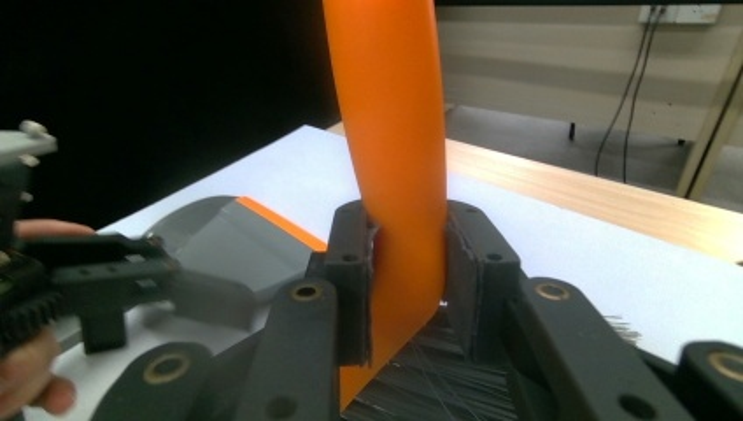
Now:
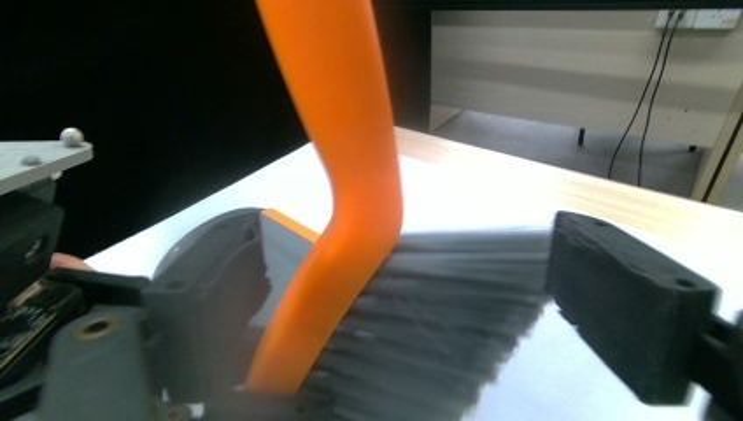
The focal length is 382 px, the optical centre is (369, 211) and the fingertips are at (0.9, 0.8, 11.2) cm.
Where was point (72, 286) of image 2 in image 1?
[35, 260]
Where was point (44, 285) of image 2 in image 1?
[12, 256]
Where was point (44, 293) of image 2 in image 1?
[12, 265]
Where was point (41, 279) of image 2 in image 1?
[9, 251]
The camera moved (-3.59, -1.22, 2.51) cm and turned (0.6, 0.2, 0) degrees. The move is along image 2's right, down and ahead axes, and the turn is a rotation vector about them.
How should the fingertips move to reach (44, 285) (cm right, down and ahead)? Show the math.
Same point in image 1: (12, 256)
Lens distortion: small
Corrected for the turn = (12, 256) rotated by (-0.6, -0.2, 0) degrees = (9, 260)
Parallax in x = 9 - 44 = -35 px
Pixels from centre = 9 - 369 = -360 px
Depth = (focal length * move right - pixels from centre * move ahead) / parallax = (382 * (-3.59) - (-360) * 2.51) / (-35) = (-1371.38 - (-903.6)) / (-35) = -467.78 / (-35) = 13.4 cm
Right of the camera ~ -11.6 cm
Down from the camera ~ 2.6 cm
From the fingertips = (right, down, depth) - fingertips = (-11.6, 2.6, 13.4) - (0.9, 0.8, 11.2) = (-12.5, 1.8, 2.2) cm
Between the fingers? no
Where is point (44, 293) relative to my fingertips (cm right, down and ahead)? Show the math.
Same point in image 1: (12, 265)
Lens distortion: small
Corrected for the turn = (12, 265) rotated by (-0.6, -0.2, 0) degrees = (9, 269)
Parallax in x = 9 - 44 = -35 px
Pixels from centre = 9 - 369 = -360 px
Depth = (focal length * move right - pixels from centre * move ahead) / parallax = (382 * (-3.59) - (-360) * 2.51) / (-35) = (-1371.38 - (-903.6)) / (-35) = -467.78 / (-35) = 13.4 cm
Right of the camera ~ -11.6 cm
Down from the camera ~ 2.9 cm
From the fingertips = (right, down, depth) - fingertips = (-11.6, 2.9, 13.4) - (0.9, 0.8, 11.2) = (-12.5, 2.1, 2.2) cm
Between the fingers? no
